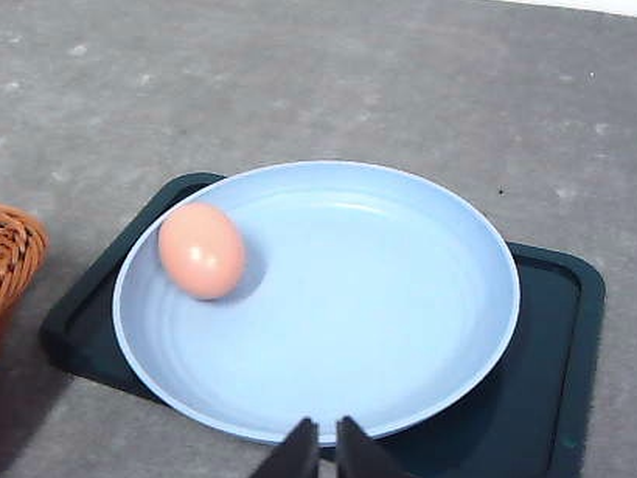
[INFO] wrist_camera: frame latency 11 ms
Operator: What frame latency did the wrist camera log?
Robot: The wrist camera logged a frame latency of 11 ms.
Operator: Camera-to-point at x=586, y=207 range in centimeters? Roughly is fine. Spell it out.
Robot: Forty-four centimetres.
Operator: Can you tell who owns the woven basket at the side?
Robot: No, I can't tell who owns it from the photo.
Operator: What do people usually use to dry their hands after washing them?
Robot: A towel.
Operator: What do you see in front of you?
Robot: I see an egg on a round plate that rests on a dark tray, with part of a wicker basket off to the left, all on a grey surface.
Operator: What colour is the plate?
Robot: Light blue.
